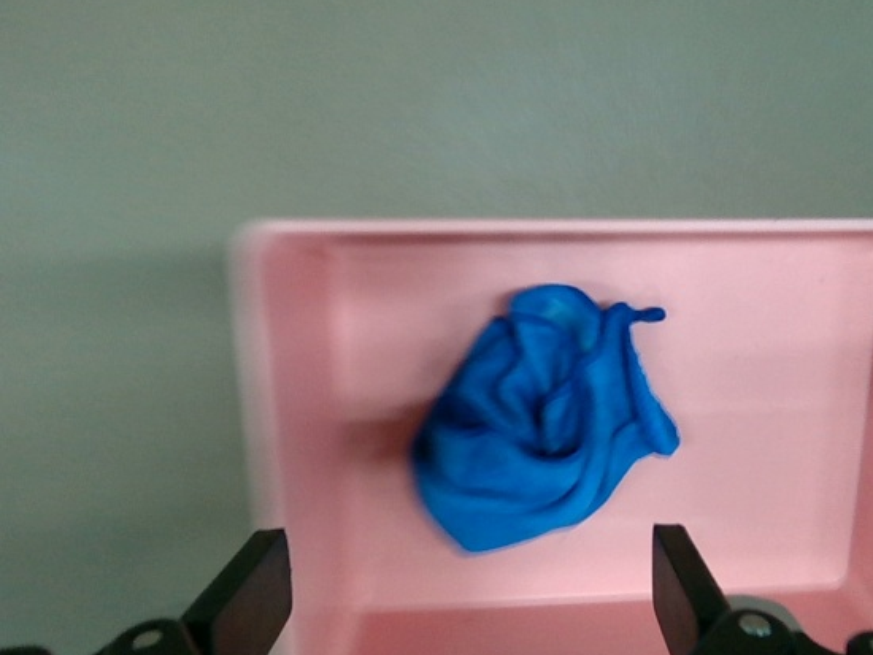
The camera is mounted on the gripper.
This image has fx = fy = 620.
- Can I get the width of the bright blue cloth wad? Roughly is fine. Tell me briefly.
- Best guess: 134 millimeters.
- how far between the bright blue cloth wad at pixel 548,413 and the pink bin at pixel 830,359
Roughly is fine. Tell me briefly.
- Around 166 millimeters.
- How far does the bright blue cloth wad lie from the point of view of this shot? Roughly is fine. Tell me briefly.
- 302 millimeters.
